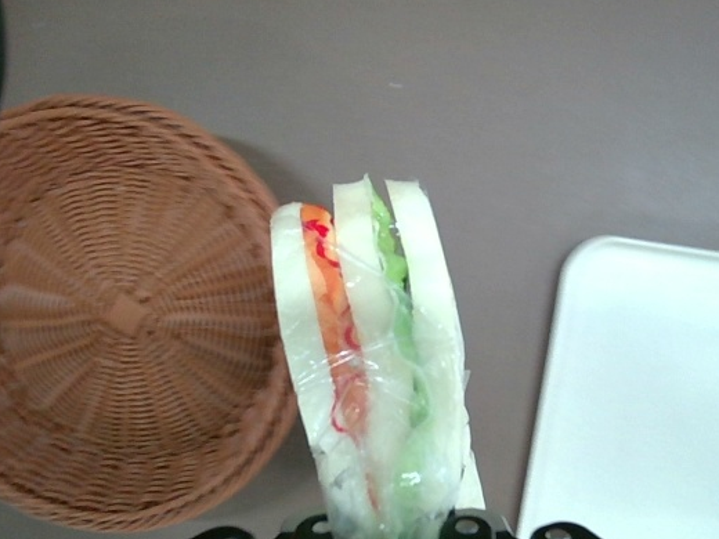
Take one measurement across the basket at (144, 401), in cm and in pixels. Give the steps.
Real size: about 28.1 cm
Opposite edges: (145, 104), (145, 528)
Apparent size = 528 - 104 = 424 px
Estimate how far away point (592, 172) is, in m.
0.380
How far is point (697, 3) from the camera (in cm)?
36.5
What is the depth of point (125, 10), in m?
0.384
